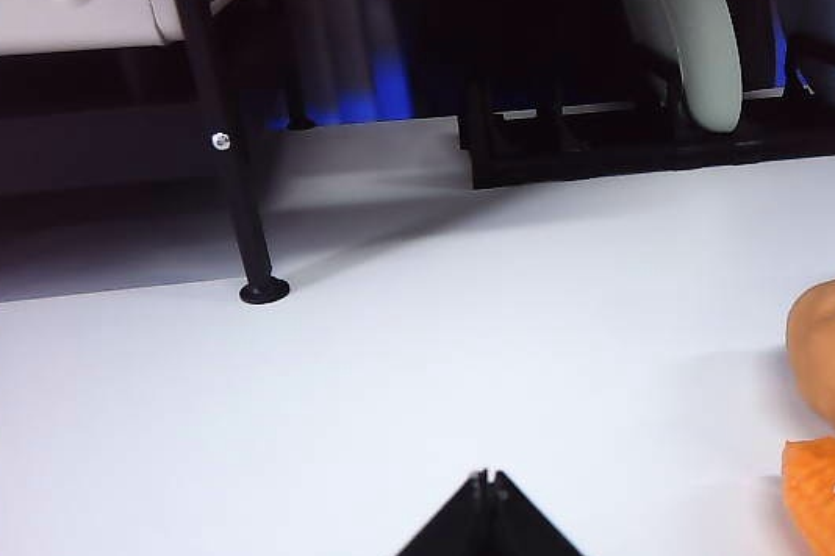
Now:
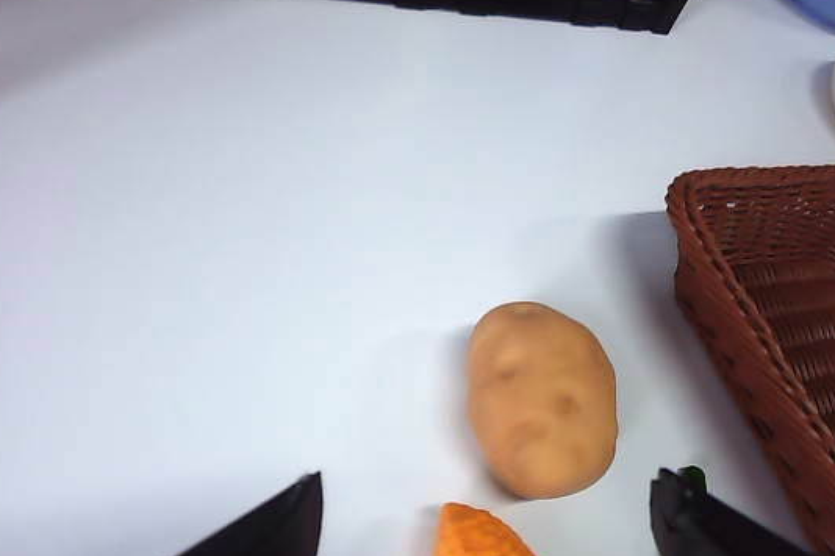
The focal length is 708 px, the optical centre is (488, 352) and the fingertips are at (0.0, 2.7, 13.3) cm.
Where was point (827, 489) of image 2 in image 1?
out of view
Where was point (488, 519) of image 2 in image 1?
out of view
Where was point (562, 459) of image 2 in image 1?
out of view
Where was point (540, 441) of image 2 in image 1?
out of view
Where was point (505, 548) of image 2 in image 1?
out of view
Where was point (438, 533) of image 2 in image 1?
[783, 465]
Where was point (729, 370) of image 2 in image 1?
out of view
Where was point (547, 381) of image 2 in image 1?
out of view
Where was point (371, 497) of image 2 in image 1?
[701, 469]
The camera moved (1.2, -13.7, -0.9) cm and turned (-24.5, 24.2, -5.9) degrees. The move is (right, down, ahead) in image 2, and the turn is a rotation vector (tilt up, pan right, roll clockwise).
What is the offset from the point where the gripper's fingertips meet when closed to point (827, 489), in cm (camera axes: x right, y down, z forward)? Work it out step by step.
Same point in image 1: out of view, so can't triangulate
Depth ≈ 29.3 cm
Right of the camera = (x - centre x) × depth / focal length = (827 - 488) × 29.3 / 708 = 14.0 cm
Down from the camera = (y - centre y) × depth / focal length = (489 - 352) × 29.3 / 708 = 5.7 cm
From the fingertips = (right, down, depth) - fingertips = (14.0, 5.7, 29.3) - (0.0, 2.7, 13.3) = (14.0, 3.0, 16.0) cm
Between the fingers? no
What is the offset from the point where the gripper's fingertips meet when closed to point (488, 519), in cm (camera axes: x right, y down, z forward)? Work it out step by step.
Same point in image 1: out of view, so can't triangulate
Depth ≈ 27.1 cm
Right of the camera = (x - centre x) × depth / focal length = (488 - 488) × 27.1 / 708 = 0.0 cm
Down from the camera = (y - centre y) × depth / focal length = (519 - 352) × 27.1 / 708 = 6.4 cm
From the fingertips = (right, down, depth) - fingertips = (0.0, 6.4, 27.1) - (0.0, 2.7, 13.3) = (0.0, 3.7, 13.8) cm
Between the fingers? no
